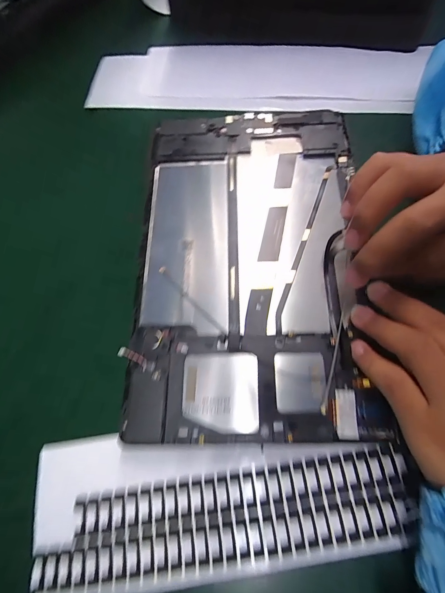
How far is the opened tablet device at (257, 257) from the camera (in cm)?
20.9
